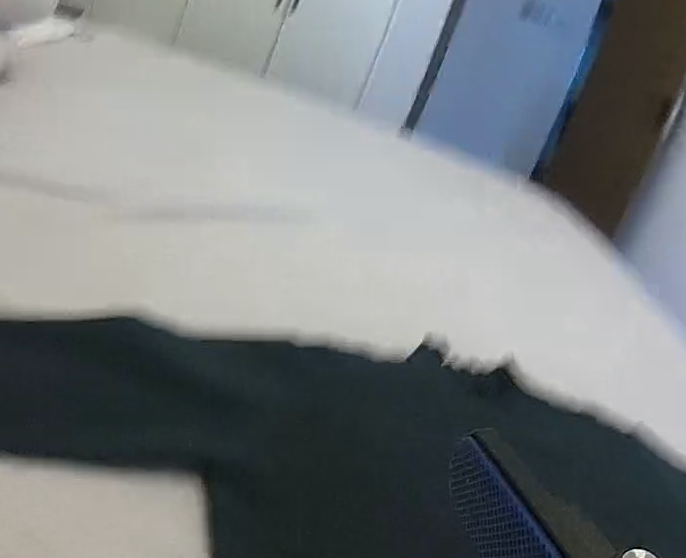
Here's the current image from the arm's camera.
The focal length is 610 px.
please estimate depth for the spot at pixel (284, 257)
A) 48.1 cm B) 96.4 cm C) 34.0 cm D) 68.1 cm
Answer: D
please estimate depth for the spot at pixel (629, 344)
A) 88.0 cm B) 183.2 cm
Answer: A
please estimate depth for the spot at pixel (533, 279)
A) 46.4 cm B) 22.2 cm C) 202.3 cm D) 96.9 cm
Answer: D
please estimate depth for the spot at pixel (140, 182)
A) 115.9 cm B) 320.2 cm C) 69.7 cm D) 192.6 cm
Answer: C
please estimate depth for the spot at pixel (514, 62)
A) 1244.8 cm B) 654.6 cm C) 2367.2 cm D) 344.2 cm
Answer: D
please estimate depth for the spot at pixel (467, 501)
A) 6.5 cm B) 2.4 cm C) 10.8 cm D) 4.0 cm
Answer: C
